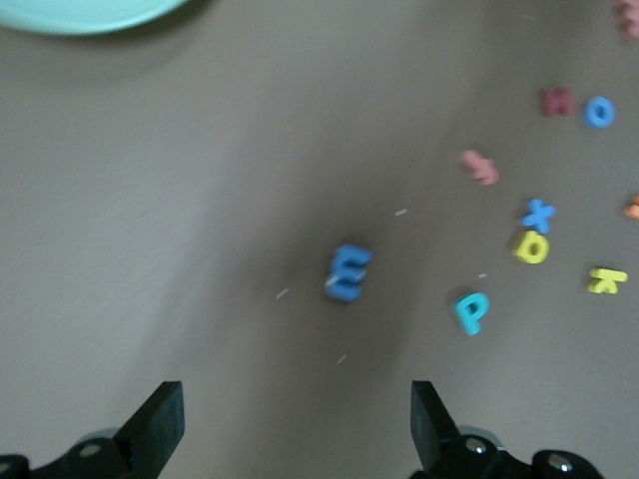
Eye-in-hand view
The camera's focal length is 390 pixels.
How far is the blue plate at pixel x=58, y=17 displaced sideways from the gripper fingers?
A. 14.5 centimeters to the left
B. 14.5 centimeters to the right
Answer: A
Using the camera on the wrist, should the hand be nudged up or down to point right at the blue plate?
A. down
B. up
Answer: B
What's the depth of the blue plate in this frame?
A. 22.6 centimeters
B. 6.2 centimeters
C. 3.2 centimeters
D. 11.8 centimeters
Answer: A
